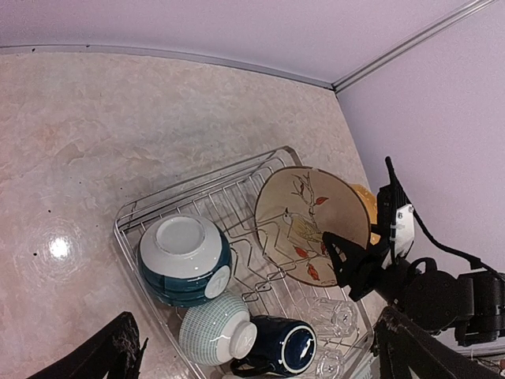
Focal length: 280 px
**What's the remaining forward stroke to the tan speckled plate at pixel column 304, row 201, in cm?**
About 30.3 cm.

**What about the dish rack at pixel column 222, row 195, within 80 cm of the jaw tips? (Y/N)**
Y.

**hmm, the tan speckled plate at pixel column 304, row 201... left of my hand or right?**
Right, judging by the image.

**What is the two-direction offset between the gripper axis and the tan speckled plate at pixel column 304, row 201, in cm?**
Move the gripper 7.7 cm to the right and 11.2 cm down.

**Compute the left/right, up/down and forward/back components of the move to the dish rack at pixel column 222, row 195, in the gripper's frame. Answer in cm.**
The hand-frame displacement from the fingertips to the dish rack at pixel column 222, row 195 is 5.3 cm to the left, 13.0 cm down and 36.0 cm forward.

